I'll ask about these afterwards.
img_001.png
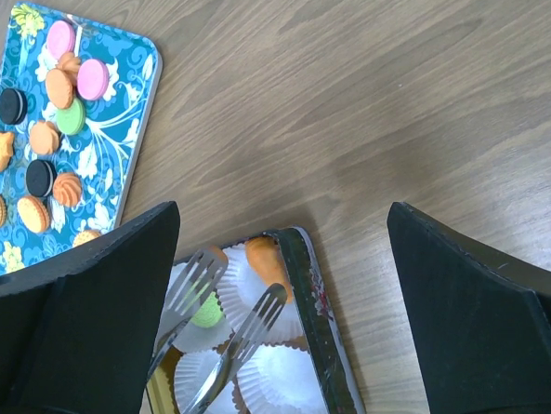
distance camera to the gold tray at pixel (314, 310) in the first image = 25.6 centimeters
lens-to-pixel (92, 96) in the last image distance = 39.2 centimeters
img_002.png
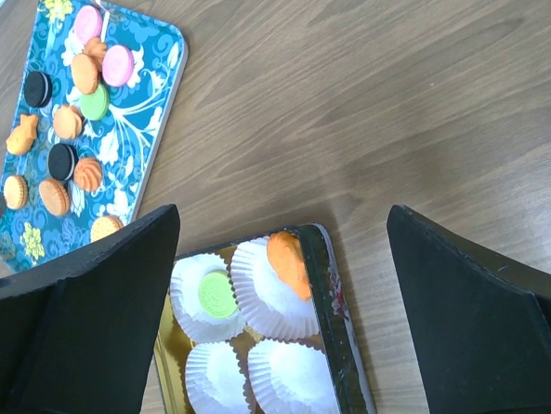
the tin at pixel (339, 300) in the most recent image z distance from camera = 26.9 centimeters
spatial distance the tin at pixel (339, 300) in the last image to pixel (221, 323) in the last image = 11.7 centimeters
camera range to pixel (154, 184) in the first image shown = 37.0 centimeters
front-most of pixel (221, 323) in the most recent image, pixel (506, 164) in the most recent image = pixel (506, 164) in the most recent image
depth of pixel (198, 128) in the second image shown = 35.3 centimeters
